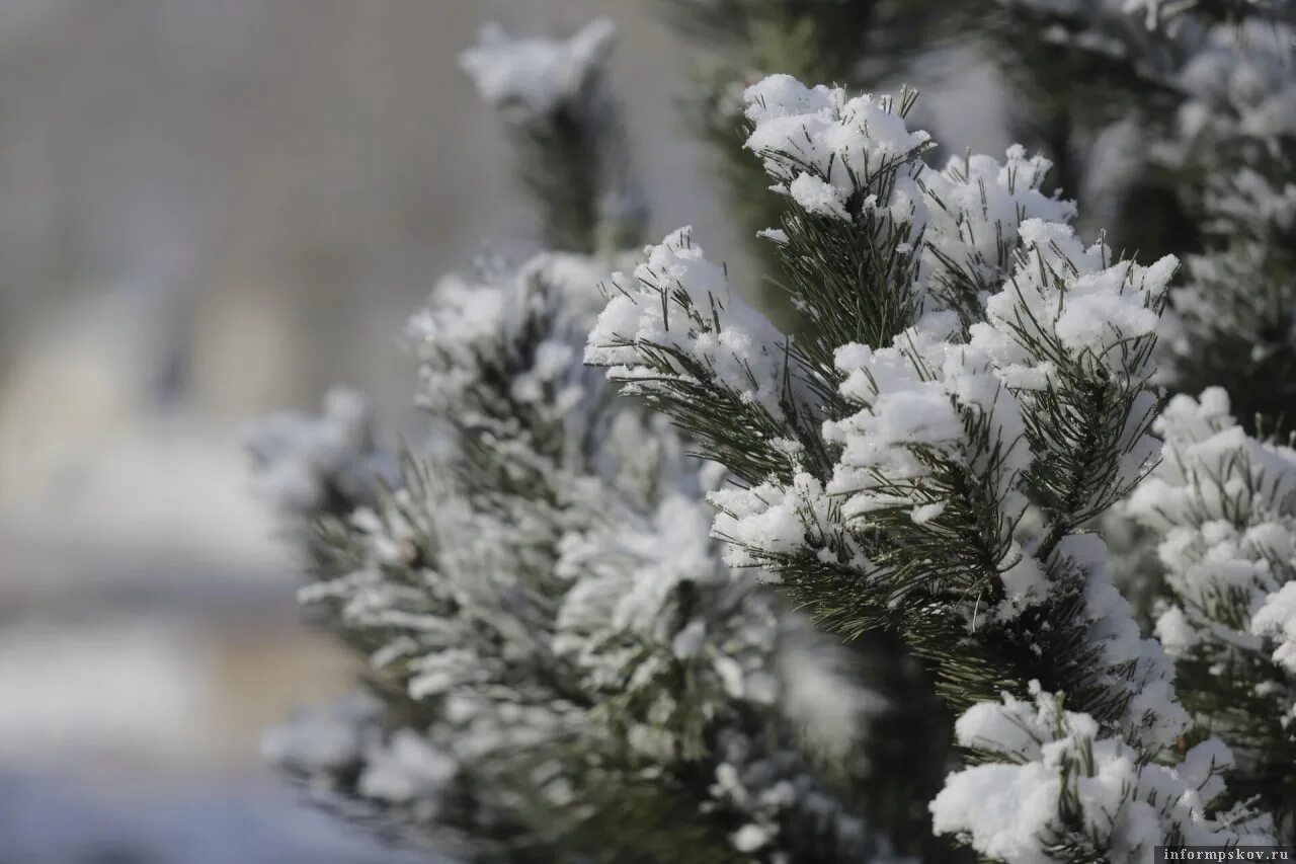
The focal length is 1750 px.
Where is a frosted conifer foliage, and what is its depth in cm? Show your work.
Pixel: (943, 460)
Opposite edges: (754, 90), (1150, 855)
Size in the image = √((1150 - 754)² + (855 - 90)²) = 861 px
Real size ≈ 31.5 cm
Depth = focal length × real size / size in the image = 1750 × 31.5 / 861 = 64.0 cm
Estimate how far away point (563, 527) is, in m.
0.87
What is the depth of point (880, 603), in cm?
65.8
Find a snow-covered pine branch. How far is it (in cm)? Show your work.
Pixel: (554, 590)
Opposite edges: (470, 57), (651, 855)
Size in the image = √((651 - 470)² + (855 - 57)²) = 818 px
Real size ≈ 40.7 cm
Depth = focal length × real size / size in the image = 1750 × 40.7 / 818 = 87.1 cm
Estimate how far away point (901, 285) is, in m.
0.65
